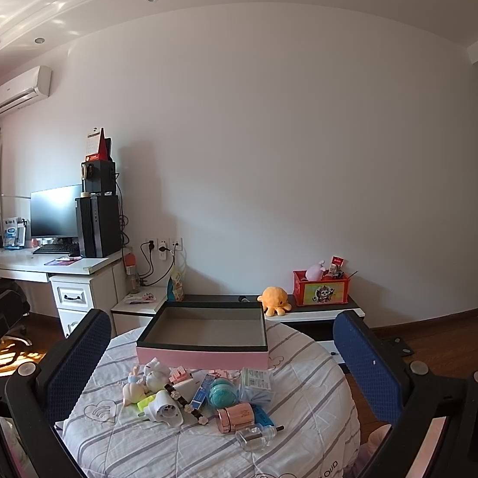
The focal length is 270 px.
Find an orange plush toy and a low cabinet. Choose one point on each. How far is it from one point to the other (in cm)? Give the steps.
Orange plush toy: at (275, 300), depth: about 143.4 cm
Low cabinet: at (312, 313), depth: about 140.7 cm
Difference across the image: about 22.9 cm
Depth difference = 143.4 - 140.7 = 2.7 cm
Distance = sqrt(difference across the image^2 + depth difference^2) = sqrt(22.9^2 + 2.7^2) = 23.1 cm
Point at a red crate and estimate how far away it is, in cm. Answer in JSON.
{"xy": [320, 291], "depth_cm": 149.0}
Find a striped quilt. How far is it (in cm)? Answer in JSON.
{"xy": [182, 460], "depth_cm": 27.5}
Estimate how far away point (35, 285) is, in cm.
199.3
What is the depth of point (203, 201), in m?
1.708
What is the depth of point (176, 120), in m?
1.660
